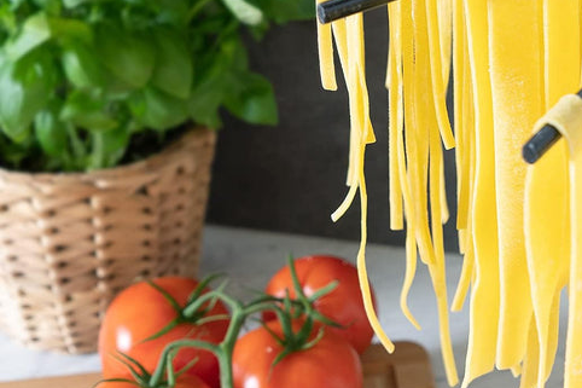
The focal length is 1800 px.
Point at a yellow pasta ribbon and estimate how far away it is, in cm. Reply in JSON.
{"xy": [512, 122], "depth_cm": 65.2}
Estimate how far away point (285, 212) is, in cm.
116.1
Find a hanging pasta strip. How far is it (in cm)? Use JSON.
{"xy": [424, 135], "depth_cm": 74.6}
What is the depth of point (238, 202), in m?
1.17
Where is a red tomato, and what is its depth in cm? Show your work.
Position in the image: (150, 320)
Opposite edges: (100, 325), (225, 334)
Size in the image = √((225 - 100)² + (334 - 325)²) = 125 px
Physical size ≈ 6.5 cm
Depth = focal length × physical size / size in the image = 1800 × 6.5 / 125 = 93.6 cm
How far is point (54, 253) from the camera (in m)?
1.00
